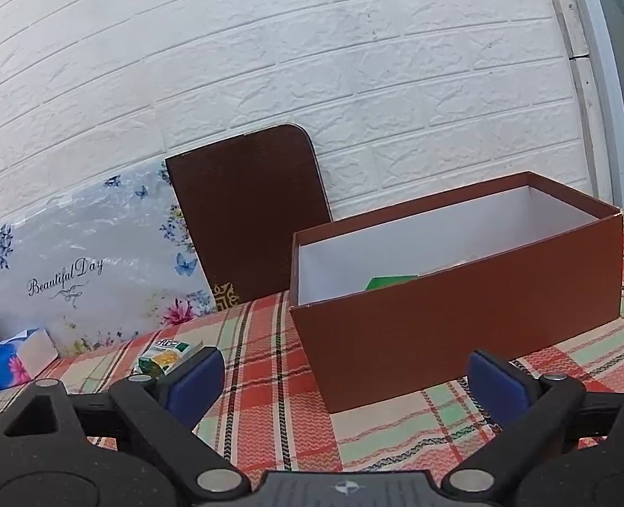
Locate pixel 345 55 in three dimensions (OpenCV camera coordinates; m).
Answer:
(0.047, -0.303, 0.607)

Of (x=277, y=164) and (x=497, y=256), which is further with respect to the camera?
(x=277, y=164)

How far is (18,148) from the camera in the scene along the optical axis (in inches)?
23.89

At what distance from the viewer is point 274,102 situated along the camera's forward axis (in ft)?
2.035

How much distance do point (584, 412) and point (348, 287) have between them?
0.428 meters

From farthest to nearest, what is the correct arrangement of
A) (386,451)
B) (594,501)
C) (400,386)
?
(400,386)
(386,451)
(594,501)

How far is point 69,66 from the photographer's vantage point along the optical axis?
581 millimetres

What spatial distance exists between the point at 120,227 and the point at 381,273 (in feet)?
1.338

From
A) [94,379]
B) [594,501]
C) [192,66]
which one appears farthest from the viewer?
[192,66]

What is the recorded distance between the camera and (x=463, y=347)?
32.8cm

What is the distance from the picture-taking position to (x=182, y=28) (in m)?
0.582

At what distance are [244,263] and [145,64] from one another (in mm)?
355

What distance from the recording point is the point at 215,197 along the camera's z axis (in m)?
0.626

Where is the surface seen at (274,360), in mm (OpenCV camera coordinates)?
(-42, 117, 464)

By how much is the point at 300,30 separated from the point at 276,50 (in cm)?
4.9

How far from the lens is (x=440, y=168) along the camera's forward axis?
0.658 m

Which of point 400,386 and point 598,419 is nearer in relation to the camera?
point 598,419

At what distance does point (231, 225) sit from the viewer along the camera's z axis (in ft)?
2.088

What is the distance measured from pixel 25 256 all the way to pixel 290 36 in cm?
57.2

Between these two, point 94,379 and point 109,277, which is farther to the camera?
point 109,277

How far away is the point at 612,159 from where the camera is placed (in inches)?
25.12

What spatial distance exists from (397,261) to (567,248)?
22.3cm

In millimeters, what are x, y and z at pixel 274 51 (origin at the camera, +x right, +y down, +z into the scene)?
(-61, -306, 601)
